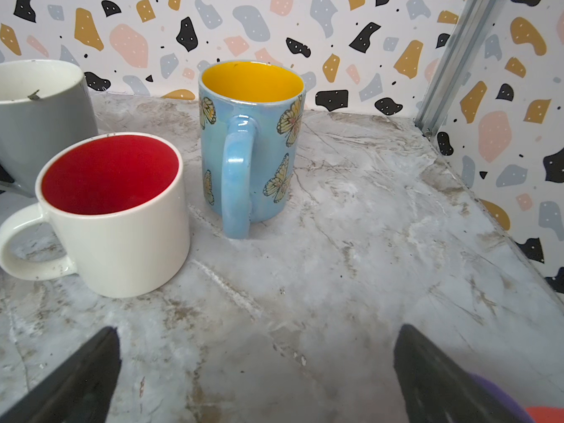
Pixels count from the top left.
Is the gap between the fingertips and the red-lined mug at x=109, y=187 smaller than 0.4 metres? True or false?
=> True
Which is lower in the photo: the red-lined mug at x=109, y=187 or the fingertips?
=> The fingertips
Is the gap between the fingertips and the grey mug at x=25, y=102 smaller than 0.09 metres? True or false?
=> False
